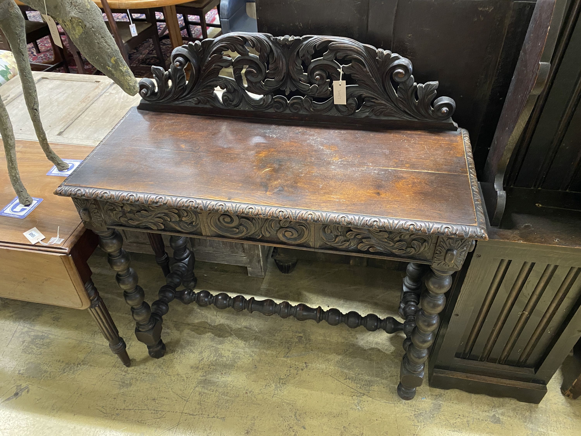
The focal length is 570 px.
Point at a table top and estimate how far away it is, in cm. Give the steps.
Location: (289, 171)
Endpoints: (89, 157), (475, 186)
Size in the image = √((475 − 89)² + (186 − 157)²) = 387 px
Real size ≈ 103.4 cm
Depth = focal length × real size / size in the image = 570 × 103.4 / 387 = 152.3 cm
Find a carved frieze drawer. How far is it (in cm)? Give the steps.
Location: (265, 229)
Endpoints: (85, 209), (433, 250)
Size in the image = √((433 − 85)² + (250 − 209)²) = 350 px
Real size ≈ 92.4 cm
Depth = focal length × real size / size in the image = 570 × 92.4 / 350 = 150.5 cm
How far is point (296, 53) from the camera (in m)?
1.620
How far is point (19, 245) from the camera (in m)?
1.661
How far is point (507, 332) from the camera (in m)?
1.736
